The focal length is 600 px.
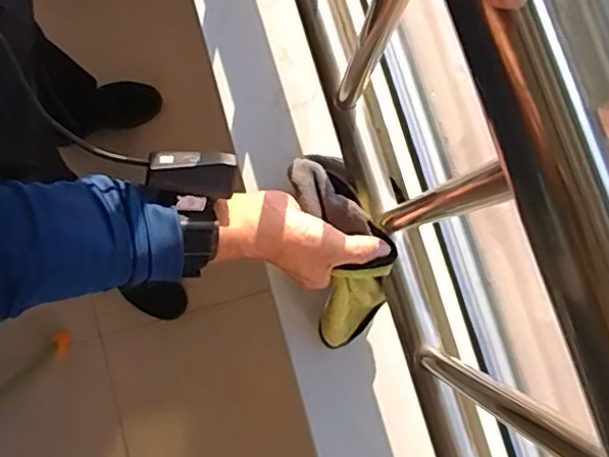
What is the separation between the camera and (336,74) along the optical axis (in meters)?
0.61

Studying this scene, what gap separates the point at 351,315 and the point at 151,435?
38.20 inches

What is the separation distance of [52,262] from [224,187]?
0.14 meters

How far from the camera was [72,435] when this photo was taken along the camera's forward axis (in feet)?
4.48

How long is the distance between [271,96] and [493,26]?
1.565 ft

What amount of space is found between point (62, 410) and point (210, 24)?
1.04m

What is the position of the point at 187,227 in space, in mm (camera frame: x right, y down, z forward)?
(-92, -1, 462)

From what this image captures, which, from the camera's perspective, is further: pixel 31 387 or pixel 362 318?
pixel 31 387

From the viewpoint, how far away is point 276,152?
27.41 inches

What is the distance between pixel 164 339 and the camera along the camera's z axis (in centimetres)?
144.6

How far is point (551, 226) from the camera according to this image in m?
0.24

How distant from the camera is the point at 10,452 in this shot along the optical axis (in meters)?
1.34

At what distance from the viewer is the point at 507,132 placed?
9.60 inches

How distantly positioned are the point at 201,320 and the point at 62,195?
1.06 m

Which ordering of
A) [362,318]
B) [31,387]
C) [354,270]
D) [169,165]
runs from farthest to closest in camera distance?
[31,387]
[362,318]
[354,270]
[169,165]

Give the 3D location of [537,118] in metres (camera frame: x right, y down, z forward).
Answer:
(0.088, -0.042, 0.235)

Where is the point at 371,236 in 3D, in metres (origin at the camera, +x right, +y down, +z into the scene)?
(0.060, 0.006, 0.549)

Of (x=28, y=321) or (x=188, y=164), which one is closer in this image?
(x=188, y=164)

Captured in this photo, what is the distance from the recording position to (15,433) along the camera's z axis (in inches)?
52.45

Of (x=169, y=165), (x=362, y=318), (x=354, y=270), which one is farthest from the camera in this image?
(x=362, y=318)

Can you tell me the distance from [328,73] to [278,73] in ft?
0.31

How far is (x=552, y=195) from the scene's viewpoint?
9.39 inches
